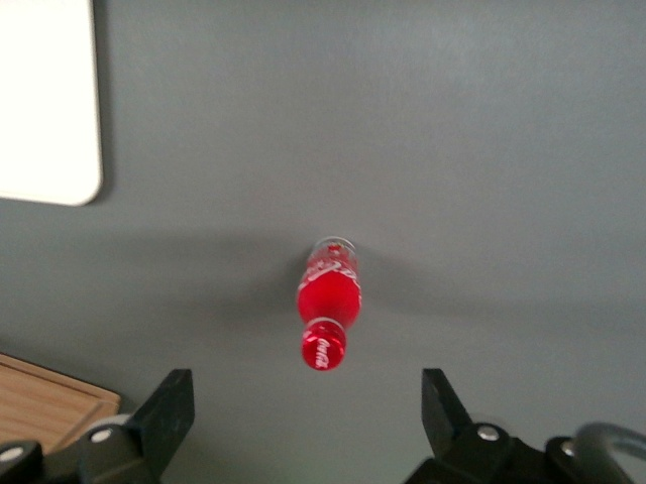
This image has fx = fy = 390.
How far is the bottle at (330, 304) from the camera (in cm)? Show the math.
Physical size ≈ 4.8 cm
Edges: (297, 304), (360, 304)
Size in the image = 360 - 297 = 63 px
Depth = focal length * physical size / size in the image = 390 * 4.8 / 63 = 29.7 cm
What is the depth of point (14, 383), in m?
0.434
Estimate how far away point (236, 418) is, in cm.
47.0
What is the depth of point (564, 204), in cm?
38.5
